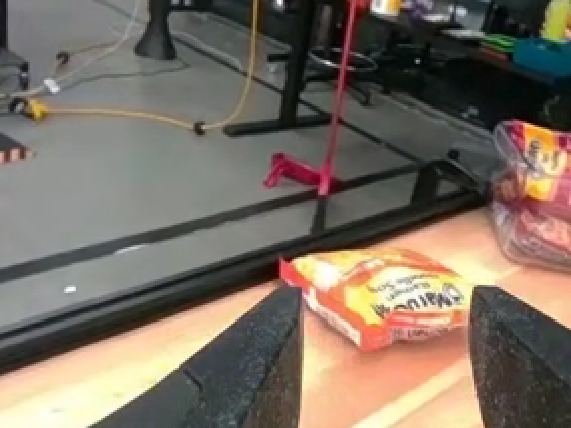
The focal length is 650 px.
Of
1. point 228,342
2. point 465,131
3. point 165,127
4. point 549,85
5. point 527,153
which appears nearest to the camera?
point 228,342

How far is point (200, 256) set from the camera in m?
2.035

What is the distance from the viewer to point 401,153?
3.051 metres

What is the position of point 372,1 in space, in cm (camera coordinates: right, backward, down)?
(31.0, -225.6, -75.1)

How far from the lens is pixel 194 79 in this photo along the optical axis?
3465mm

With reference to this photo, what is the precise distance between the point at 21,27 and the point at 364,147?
210.5cm

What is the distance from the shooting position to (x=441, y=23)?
6.944ft

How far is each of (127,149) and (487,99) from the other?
4.575 ft

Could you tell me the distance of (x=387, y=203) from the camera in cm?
257.5

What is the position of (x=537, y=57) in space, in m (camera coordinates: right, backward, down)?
(0.742, -1.853, -0.460)

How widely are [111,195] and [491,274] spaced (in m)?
1.859

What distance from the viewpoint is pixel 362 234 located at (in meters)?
0.600

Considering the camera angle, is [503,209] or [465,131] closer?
[503,209]

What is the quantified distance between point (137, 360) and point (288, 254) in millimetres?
163

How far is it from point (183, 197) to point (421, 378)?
1958mm

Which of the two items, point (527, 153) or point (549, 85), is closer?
point (527, 153)

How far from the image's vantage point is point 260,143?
2886 mm

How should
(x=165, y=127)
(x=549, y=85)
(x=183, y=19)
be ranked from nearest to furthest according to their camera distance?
(x=549, y=85), (x=165, y=127), (x=183, y=19)

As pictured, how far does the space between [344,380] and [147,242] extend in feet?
5.517

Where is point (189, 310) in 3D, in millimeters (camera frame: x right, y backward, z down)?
(-68, -475, 69)

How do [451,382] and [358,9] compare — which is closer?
[451,382]

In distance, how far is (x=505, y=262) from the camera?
61.8 cm

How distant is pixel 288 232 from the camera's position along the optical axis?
2254 mm
